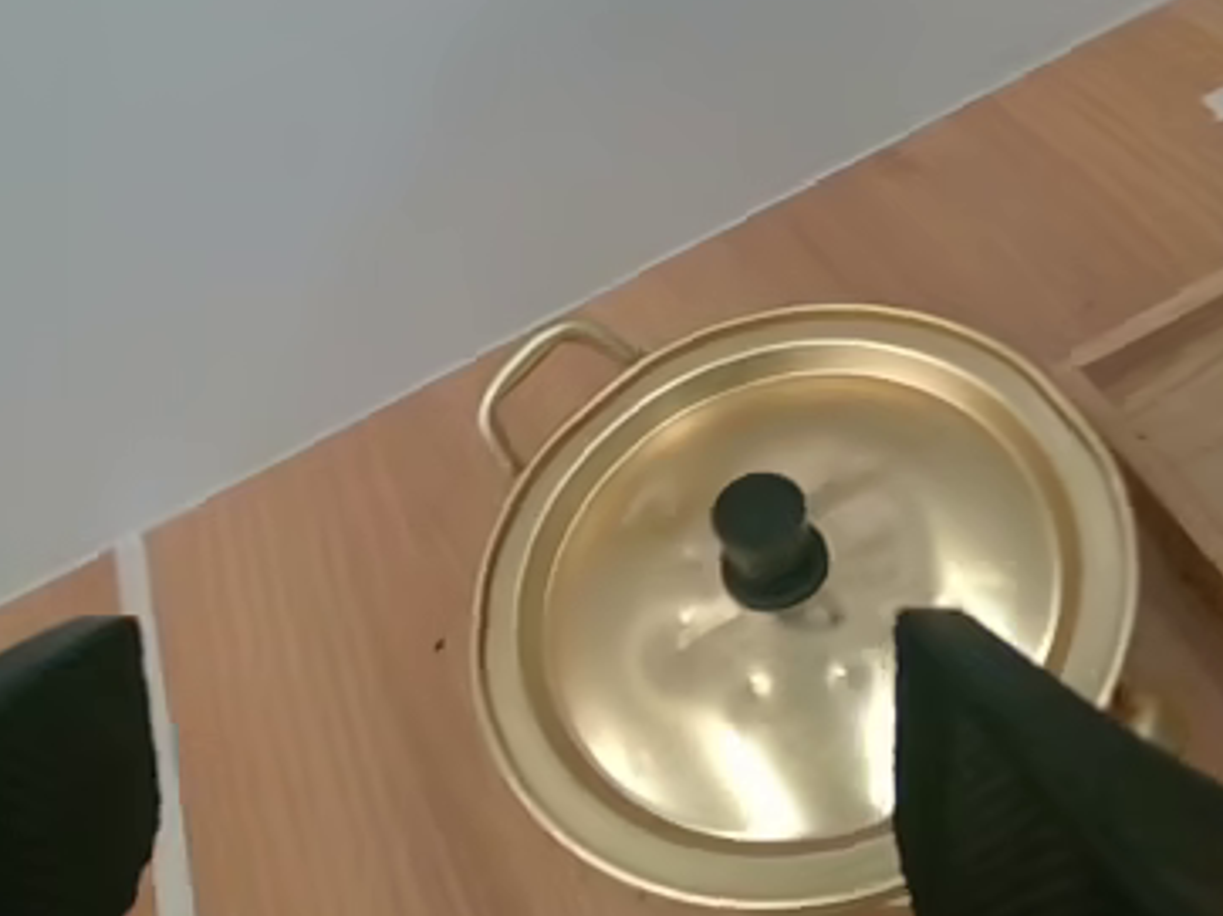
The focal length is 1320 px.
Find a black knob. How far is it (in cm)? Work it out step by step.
Position in the image: (768, 535)
Edge pixels: (756, 475), (783, 608)
Size in the image = √((783 - 756)² + (608 - 475)²) = 136 px
Real size ≈ 3.3 cm
Depth = focal length × real size / size in the image = 1320 × 3.3 / 136 = 32.0 cm
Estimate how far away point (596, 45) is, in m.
0.450
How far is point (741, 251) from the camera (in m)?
0.514
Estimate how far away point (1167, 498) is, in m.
0.366
